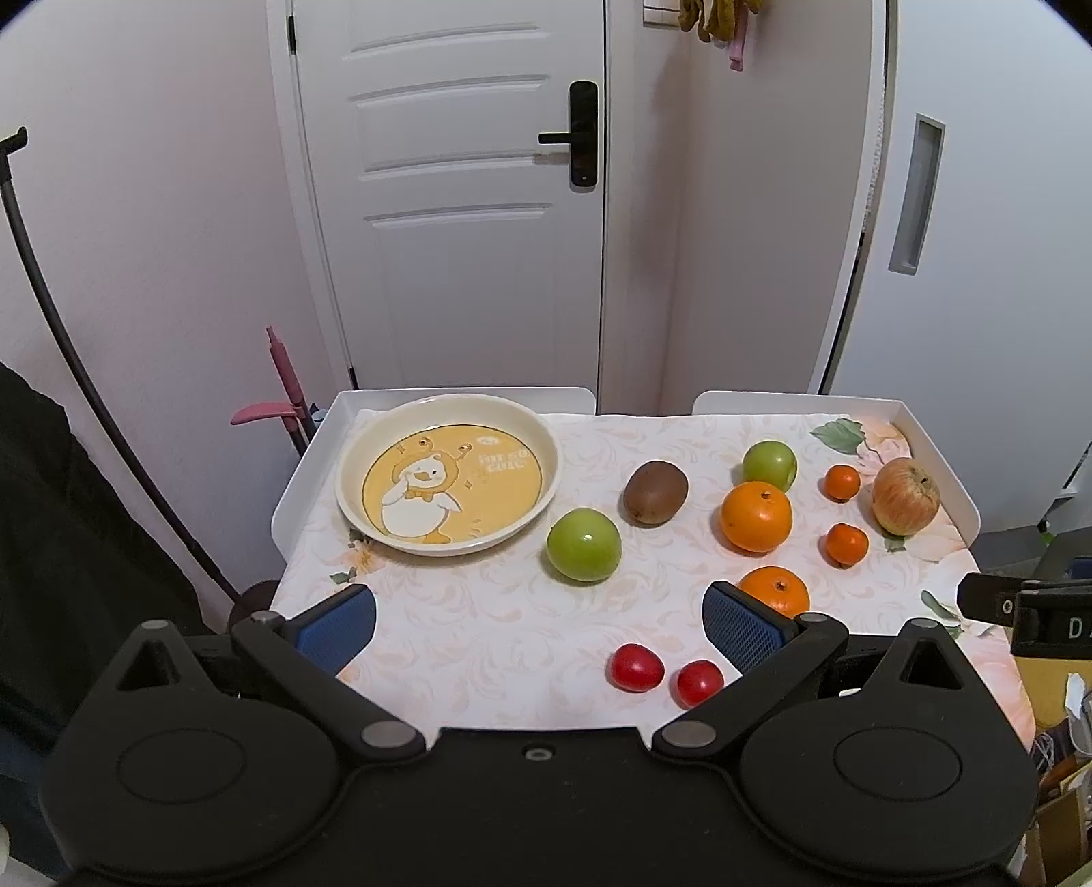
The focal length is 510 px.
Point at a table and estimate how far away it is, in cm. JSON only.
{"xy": [478, 628], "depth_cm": 35.1}
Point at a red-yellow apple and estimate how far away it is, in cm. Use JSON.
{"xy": [906, 505], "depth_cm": 36.2}
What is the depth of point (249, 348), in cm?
101.2
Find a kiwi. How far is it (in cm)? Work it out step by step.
Pixel: (656, 492)
Endpoints: (628, 481), (680, 508)
Size in the image = sqrt((680 - 628)**2 + (508 - 481)**2) = 59 px
Actual size ~ 4.9 cm
Depth = focal length * actual size / size in the image = 510 * 4.9 / 59 = 42.4 cm
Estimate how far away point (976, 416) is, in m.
0.59
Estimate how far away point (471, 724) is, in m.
0.30
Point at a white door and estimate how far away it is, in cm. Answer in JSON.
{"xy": [465, 205], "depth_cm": 114.9}
